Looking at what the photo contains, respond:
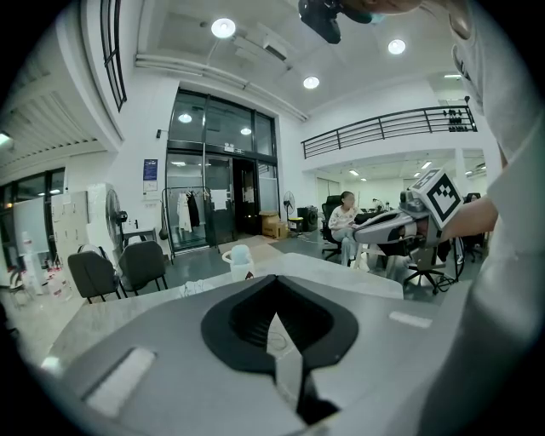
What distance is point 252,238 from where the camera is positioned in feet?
12.642

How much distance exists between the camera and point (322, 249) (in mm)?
2671

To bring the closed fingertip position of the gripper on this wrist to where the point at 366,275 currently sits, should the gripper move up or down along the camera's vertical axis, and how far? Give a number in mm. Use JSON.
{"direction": "down", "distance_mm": 212}

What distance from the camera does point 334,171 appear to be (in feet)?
17.762

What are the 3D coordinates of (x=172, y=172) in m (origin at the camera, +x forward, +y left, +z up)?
(2.470, 2.386, 0.981)

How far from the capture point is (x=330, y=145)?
4.214 metres

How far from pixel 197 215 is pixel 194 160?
149.8 centimetres

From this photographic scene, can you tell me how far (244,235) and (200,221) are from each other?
1580mm

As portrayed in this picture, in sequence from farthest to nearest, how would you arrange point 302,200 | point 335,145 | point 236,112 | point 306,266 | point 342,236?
1. point 302,200
2. point 335,145
3. point 236,112
4. point 342,236
5. point 306,266

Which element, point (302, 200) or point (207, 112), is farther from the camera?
point (302, 200)

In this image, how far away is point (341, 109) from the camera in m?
3.601

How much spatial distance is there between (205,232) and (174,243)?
0.832m

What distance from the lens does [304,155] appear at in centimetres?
515.2

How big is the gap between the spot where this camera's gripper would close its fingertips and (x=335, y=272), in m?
0.543

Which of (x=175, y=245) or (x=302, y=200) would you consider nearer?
(x=175, y=245)

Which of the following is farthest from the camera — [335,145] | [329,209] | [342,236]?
[335,145]

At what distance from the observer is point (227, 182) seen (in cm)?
340.8

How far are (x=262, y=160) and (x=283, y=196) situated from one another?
55.49 inches

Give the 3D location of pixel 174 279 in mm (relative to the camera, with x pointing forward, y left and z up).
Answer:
(1594, 1582, -1039)

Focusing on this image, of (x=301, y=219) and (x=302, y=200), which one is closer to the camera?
(x=301, y=219)

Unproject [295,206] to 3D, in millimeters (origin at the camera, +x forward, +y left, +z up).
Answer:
(4626, -759, 282)

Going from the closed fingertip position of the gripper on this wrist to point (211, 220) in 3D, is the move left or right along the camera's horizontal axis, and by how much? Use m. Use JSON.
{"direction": "left", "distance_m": 1.558}

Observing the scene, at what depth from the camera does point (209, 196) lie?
9.591 ft

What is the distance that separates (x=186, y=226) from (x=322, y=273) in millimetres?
2712

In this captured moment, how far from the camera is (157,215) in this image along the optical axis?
2070 millimetres

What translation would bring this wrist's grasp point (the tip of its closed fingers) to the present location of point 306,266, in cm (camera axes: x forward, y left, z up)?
(50.8, -15.4, -21.2)

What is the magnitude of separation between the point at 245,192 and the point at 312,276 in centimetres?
409.9
